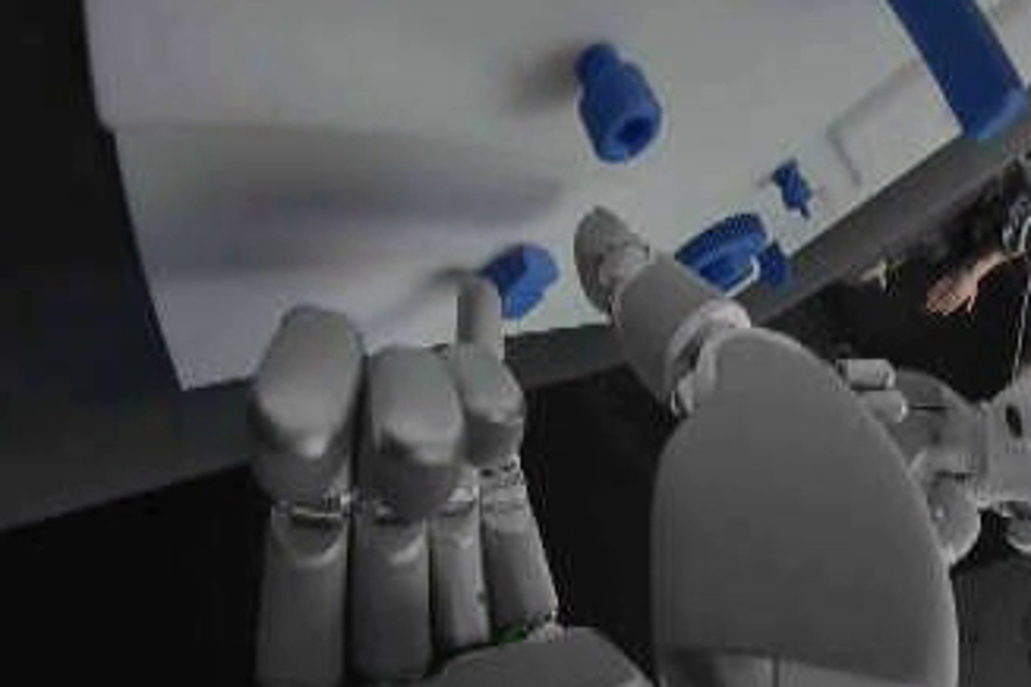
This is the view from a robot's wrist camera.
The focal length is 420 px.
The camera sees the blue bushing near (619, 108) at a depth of 6 centimetres.
